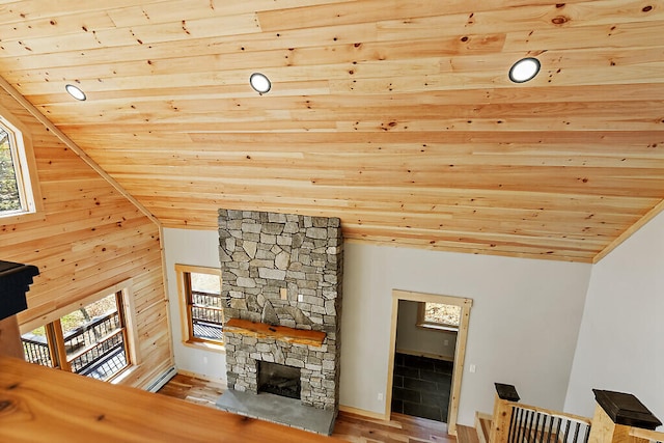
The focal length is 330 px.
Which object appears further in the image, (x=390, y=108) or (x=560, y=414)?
(x=560, y=414)

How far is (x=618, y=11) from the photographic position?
172cm

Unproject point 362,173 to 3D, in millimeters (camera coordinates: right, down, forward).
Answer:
(307, -479, 3354)

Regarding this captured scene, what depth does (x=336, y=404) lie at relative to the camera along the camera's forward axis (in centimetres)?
512

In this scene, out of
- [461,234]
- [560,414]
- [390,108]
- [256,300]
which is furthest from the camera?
[256,300]

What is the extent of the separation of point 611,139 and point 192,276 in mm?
5885

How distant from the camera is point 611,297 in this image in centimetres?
377

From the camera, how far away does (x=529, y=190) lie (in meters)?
3.21

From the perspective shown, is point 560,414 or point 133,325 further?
point 133,325

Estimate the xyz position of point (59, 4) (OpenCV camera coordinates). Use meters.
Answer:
(-1.78, -1.42, 2.19)

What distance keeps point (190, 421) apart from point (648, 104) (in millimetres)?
3050

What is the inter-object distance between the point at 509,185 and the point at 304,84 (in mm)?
2131

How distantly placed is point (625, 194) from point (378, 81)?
2.60 m

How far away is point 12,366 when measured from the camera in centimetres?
68

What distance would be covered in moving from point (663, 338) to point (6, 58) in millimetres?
6211

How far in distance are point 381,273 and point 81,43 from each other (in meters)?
4.05

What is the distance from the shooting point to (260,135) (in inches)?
121

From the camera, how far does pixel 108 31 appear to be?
7.64 feet

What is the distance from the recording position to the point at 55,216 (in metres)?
3.87

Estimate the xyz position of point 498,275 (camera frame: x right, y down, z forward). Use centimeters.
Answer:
(222, 72, 445)

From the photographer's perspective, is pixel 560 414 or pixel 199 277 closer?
pixel 560 414

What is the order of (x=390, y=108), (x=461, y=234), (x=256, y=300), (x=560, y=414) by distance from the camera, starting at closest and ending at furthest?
(x=390, y=108), (x=560, y=414), (x=461, y=234), (x=256, y=300)

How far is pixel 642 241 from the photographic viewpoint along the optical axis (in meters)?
3.38
